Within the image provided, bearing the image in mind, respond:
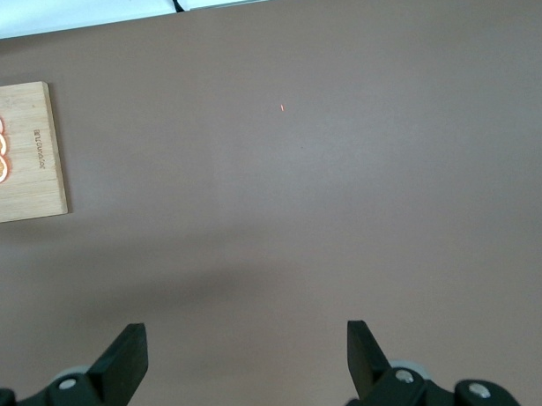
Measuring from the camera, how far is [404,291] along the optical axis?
624 millimetres

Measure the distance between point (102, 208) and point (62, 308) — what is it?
8.07 inches

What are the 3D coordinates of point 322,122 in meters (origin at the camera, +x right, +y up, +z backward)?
(0.091, 0.143, -0.611)

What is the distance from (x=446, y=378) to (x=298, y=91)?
1.961 feet

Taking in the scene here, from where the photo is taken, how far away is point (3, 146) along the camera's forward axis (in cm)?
59.6

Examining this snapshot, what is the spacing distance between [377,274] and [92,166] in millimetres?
557

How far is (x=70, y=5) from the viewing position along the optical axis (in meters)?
0.60

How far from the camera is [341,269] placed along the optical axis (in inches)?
24.53

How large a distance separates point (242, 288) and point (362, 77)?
437 millimetres

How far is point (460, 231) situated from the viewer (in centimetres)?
61.9

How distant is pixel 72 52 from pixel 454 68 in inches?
26.95

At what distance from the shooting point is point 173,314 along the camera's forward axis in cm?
62.8

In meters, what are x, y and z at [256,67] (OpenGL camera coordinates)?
(-0.027, 0.242, -0.607)

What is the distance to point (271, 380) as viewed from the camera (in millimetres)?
633

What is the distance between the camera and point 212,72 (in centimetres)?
60.7

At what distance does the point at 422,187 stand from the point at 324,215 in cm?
18.4

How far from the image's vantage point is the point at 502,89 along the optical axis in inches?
23.87

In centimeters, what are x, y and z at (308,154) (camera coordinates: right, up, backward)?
(6.8, 8.7, -61.4)
